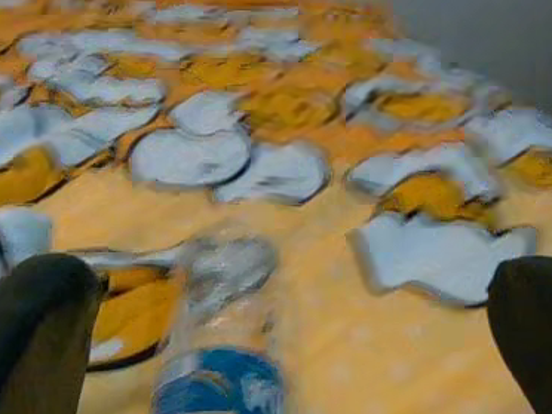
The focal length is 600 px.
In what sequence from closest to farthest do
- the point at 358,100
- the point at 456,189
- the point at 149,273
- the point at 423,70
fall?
1. the point at 149,273
2. the point at 456,189
3. the point at 358,100
4. the point at 423,70

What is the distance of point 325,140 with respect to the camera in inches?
23.04

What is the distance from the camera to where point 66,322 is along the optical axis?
0.083 metres

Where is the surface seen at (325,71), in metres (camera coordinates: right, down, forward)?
(0.064, -0.176, 0.796)

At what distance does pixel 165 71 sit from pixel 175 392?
1.913ft

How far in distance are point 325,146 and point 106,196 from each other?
0.217 metres

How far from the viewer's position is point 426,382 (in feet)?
0.986

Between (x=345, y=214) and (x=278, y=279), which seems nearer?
(x=278, y=279)

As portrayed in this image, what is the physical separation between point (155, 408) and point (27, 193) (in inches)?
10.61

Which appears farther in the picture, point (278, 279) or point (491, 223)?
point (491, 223)

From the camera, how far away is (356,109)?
0.680 meters

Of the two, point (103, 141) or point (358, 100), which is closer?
point (103, 141)

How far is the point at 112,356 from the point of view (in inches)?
11.48

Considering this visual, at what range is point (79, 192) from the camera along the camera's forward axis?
0.461m

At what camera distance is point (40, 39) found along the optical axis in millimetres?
857

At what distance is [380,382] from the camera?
29.9 centimetres

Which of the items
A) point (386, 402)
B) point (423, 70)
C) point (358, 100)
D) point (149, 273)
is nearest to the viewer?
point (386, 402)

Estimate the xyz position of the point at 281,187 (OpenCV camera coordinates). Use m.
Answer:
(0.004, -0.015, 0.481)

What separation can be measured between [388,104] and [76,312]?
2.112 ft

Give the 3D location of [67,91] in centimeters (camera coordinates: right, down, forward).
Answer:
(-23.2, -12.8, 66.4)

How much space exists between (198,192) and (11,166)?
15.5 centimetres

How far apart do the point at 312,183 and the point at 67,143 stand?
222 mm

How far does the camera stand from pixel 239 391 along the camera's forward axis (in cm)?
23.6
